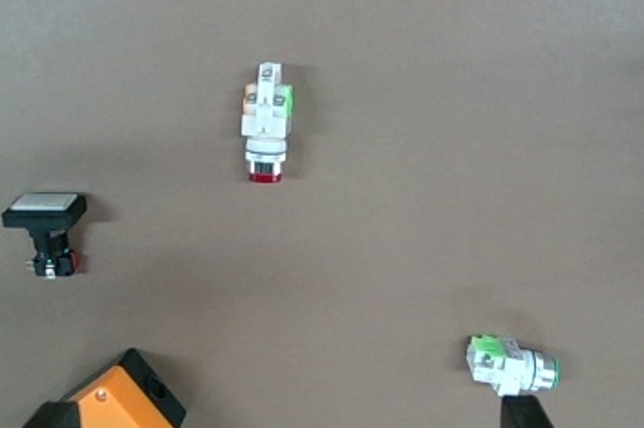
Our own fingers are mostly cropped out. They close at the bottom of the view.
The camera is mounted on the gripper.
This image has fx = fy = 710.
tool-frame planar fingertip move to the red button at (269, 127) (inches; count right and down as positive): [-1.5, -1.9]
